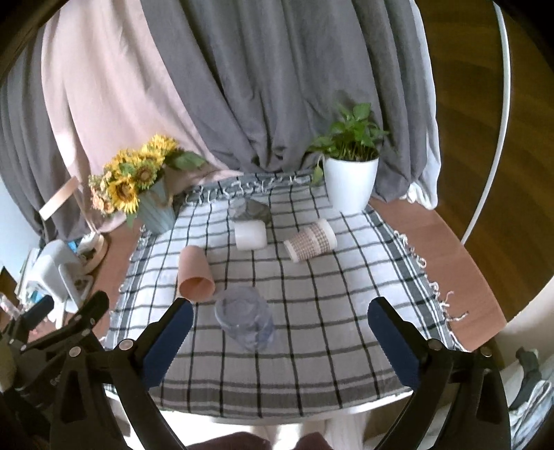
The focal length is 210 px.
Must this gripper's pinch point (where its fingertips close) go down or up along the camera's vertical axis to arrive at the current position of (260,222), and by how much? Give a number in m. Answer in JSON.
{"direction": "up", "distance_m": 0.071}

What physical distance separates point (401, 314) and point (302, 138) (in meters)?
0.508

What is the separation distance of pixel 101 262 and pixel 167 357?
745mm

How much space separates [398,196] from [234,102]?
1.761ft

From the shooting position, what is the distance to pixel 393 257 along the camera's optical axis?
42.8 cm

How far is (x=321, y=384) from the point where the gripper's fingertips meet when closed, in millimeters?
248

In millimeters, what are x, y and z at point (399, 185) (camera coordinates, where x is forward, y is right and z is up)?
(529, 338, 150)

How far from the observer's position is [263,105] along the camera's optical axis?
51.7 cm

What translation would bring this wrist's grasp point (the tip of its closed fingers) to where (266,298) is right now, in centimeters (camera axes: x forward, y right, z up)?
(27.6, -2.9, -8.2)

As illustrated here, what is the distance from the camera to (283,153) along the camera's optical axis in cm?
60.8

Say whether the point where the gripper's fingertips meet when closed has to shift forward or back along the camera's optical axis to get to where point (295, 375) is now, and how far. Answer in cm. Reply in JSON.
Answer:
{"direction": "forward", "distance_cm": 15.9}

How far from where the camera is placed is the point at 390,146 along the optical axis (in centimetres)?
49.3

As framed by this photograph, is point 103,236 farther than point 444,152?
Yes

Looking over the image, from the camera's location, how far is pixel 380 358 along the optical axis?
0.926 feet

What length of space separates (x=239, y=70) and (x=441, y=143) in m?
0.576

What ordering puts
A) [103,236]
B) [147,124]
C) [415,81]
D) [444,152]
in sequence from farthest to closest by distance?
1. [103,236]
2. [147,124]
3. [444,152]
4. [415,81]

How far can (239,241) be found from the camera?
459 millimetres

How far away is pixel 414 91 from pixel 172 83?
682 millimetres

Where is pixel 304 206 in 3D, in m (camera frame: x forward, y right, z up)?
(0.600, 0.067, 0.087)

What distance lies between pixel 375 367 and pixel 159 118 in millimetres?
778

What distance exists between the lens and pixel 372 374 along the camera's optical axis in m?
0.265

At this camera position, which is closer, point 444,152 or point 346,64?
point 346,64

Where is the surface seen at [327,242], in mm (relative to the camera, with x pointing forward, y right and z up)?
(426, 95, -10)

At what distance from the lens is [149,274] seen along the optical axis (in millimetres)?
477

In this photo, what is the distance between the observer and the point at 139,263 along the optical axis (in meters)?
0.513

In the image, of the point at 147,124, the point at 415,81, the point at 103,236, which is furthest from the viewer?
the point at 103,236
